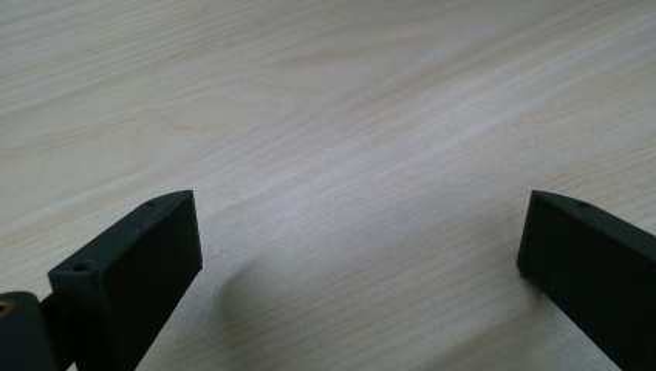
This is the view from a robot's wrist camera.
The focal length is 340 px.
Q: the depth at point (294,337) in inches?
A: 5.0
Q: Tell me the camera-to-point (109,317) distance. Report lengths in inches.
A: 2.7
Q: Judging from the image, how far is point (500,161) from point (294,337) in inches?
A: 4.6
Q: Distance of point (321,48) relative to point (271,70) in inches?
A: 1.2
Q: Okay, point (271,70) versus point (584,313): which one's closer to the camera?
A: point (584,313)
